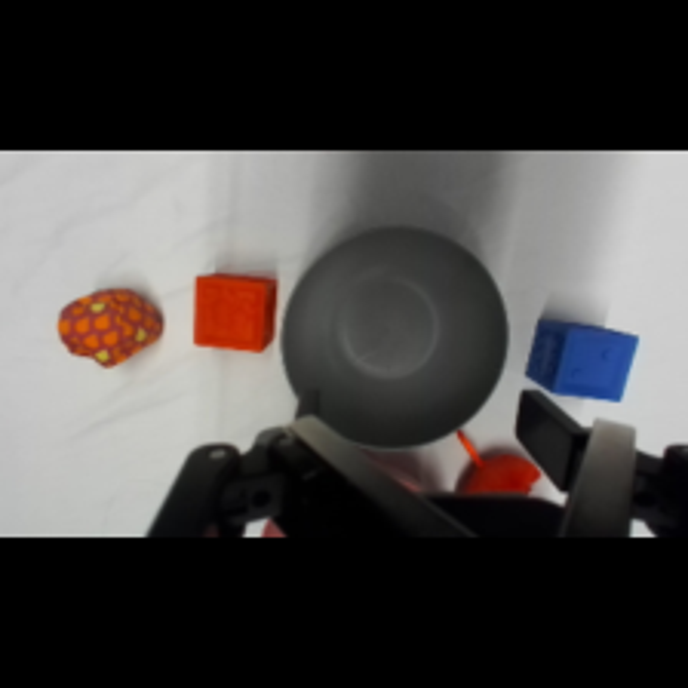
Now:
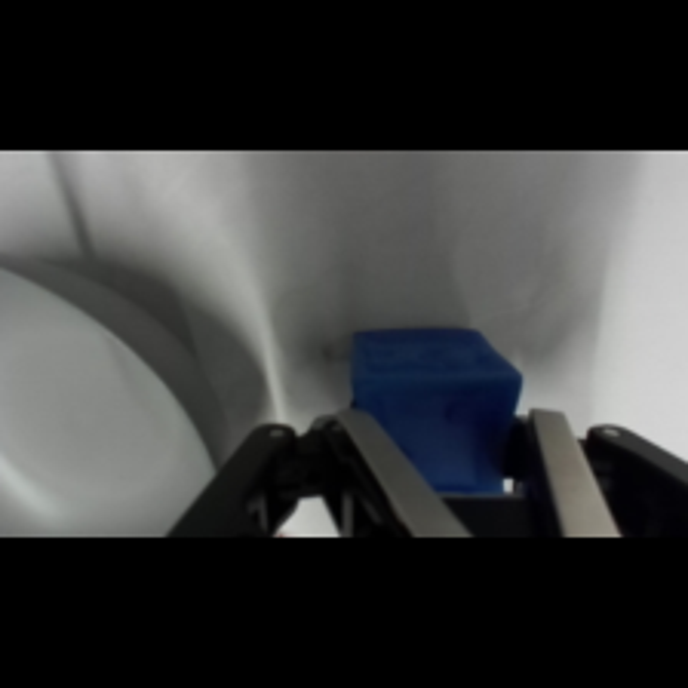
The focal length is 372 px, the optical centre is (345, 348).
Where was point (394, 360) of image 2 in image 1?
[566, 326]
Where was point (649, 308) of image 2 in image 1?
[663, 337]
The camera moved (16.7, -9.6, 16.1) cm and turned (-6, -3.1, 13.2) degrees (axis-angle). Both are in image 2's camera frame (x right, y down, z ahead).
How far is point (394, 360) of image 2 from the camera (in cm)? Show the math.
Match in image 1: (566, 326)
Lens distortion: small
With the camera's turn undone = (566, 326) rotated by (6, 3.1, -13.2) degrees = (582, 230)
Disparity in x = 582 - 394 = 188 px
Pixels from centre = 582 - 345 = 237 px
Depth = (focal length · move right - pixels from centre · move ahead) / disparity = (372 · 16.7 - 237 · 16.1) / 188 = (6212.4 - 3815.7) / 188 = 2396.7 / 188 = 12.7 cm
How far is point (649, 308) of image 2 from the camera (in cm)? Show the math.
Match in image 1: (663, 337)
Lens distortion: small
With the camera's turn undone = (663, 337) rotated by (6, 3.1, -13.2) degrees = (690, 216)
Disparity in y = 216 - 308 = -92 px
Pixels from centre = 216 - 348 = -132 px
Depth = (focal length · move down - pixels from centre · move ahead) / disparity = (372 · (-9.6) - (-132) · 16.1) / (-92) = (-3571.2 - (-2125.2)) / (-92) = -1446 / (-92) = 15.7 cm
